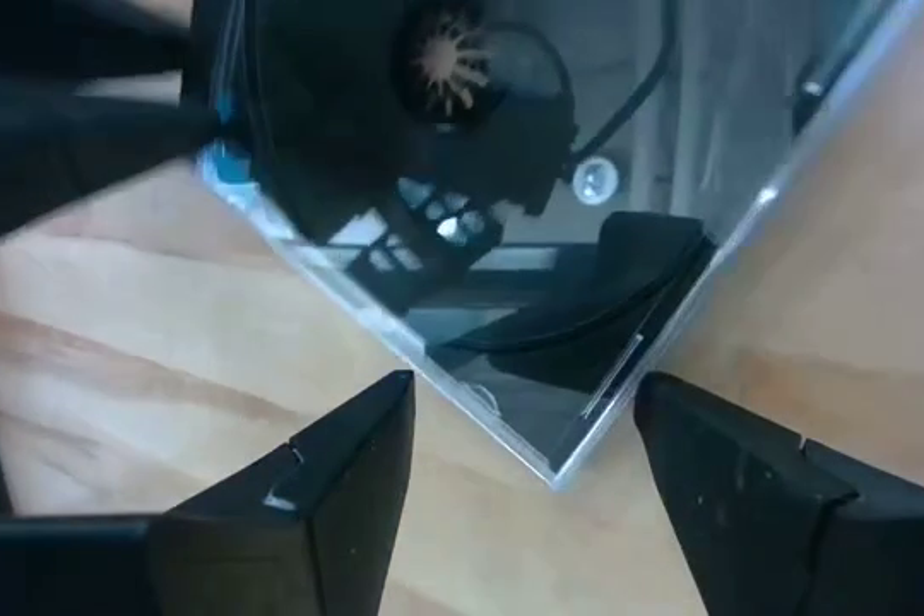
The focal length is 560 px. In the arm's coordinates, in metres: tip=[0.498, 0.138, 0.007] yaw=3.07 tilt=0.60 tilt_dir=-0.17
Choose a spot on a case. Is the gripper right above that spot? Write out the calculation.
Case: at (563, 466)
Going straight down, the gripper lands at: (560, 389)
Gap right in the picture ≈ 0.001 m
Gap up in the picture ≈ -0.019 m
Picture right, in the arm's axes = (cos(yaw), sin(yaw)) = (cos(3.07), sin(3.07)) = (-0.997, 0.072)
Picture up, in the arm's axes = (-sin(yaw), cos(yaw)) = (-0.072, -0.997)
Move = gap right × picture right + gap up × picture up = 0.001 × (-0.997, 0.072) + (-0.019) × (-0.072, -0.997) = (0.000, 0.019) m
Target = tip + move = (0.498, 0.138) + (0.000, 0.019) = (0.498, 0.157) m
Length of the move = √(0.000² + 0.019²) = 0.019 m
Lined up (within 0.02 m)? 0.019 < 0.02, so yes
